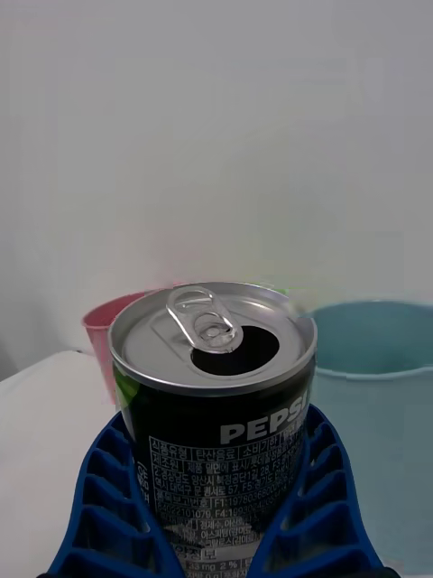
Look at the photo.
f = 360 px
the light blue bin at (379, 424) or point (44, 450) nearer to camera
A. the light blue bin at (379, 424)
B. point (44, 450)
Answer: A
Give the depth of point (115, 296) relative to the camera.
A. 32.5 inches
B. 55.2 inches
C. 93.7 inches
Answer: A
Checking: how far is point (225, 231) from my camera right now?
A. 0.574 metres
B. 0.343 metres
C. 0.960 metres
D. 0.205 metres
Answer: A
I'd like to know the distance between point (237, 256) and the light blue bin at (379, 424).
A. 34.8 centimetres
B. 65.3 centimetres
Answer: A
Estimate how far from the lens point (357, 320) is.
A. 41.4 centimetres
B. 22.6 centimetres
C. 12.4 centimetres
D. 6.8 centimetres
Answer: A
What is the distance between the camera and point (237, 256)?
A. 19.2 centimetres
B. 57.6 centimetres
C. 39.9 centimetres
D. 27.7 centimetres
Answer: B
